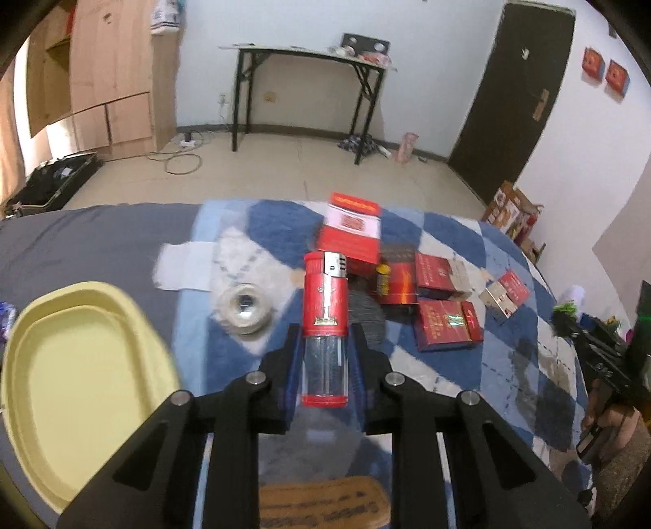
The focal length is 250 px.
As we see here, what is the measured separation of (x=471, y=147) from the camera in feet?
5.820

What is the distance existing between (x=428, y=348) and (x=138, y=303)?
0.322 meters

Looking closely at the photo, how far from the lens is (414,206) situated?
1.450 m

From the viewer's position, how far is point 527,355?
0.266m

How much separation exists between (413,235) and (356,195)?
1.088 meters

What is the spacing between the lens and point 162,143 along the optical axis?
1.307 m

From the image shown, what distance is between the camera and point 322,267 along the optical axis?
0.416 ft

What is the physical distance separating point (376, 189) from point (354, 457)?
149.4cm

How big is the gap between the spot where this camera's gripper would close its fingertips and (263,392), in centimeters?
6.2

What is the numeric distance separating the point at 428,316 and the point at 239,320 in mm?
195

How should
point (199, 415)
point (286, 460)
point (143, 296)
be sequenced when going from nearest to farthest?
point (199, 415) → point (286, 460) → point (143, 296)

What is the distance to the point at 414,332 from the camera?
264mm

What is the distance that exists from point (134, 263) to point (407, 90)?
2.197 metres

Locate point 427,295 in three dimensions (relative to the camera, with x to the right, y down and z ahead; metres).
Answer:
(0.127, 0.031, 0.291)

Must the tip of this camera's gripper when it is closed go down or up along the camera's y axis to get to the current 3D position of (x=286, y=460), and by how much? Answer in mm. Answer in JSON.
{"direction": "down", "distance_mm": 130}

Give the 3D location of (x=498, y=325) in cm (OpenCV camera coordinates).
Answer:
(25.0, 7.9, 28.9)

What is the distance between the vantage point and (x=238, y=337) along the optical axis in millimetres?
229

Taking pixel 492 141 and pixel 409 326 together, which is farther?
pixel 492 141

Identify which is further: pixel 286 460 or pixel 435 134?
pixel 435 134

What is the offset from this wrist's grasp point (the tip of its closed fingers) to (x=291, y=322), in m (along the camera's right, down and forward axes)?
(-0.033, 0.018, 0.121)

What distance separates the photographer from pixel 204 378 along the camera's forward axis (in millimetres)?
197

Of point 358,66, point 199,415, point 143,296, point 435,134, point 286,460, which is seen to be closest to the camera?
point 199,415

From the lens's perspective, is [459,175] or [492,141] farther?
[459,175]

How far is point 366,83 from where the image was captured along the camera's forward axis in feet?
4.719

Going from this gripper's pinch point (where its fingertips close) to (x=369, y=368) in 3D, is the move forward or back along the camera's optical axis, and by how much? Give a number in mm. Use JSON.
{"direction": "back", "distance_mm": 46}

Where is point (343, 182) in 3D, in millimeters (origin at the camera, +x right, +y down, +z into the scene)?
(116, -528, 1448)

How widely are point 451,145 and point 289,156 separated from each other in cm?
163.0
